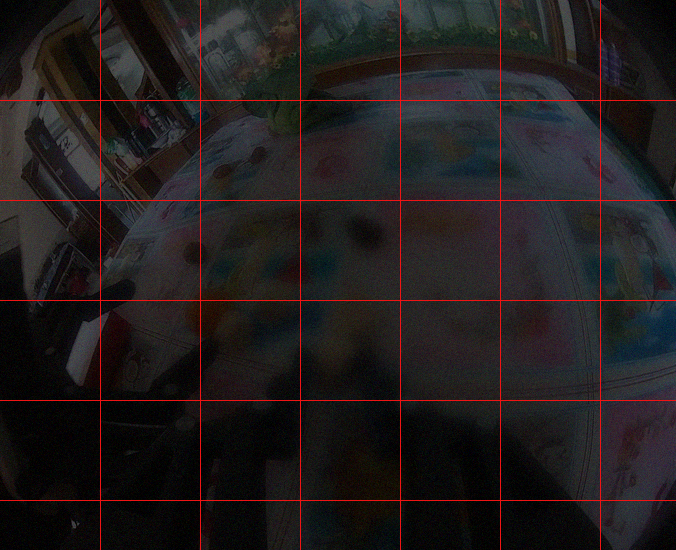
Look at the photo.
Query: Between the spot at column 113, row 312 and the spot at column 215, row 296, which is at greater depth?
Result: The spot at column 113, row 312.
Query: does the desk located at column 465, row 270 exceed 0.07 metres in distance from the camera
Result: Yes.
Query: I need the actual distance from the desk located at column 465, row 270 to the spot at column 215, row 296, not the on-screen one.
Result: 0.152 metres.
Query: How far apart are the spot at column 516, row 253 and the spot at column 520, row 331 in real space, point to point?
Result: 0.050 metres.
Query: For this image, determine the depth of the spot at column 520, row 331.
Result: 0.106 metres.
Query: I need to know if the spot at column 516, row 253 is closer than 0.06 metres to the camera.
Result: No.
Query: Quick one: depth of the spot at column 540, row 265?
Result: 0.118 metres.
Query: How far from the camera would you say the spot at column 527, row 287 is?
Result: 0.115 metres.
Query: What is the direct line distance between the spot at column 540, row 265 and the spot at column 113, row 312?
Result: 0.348 metres.
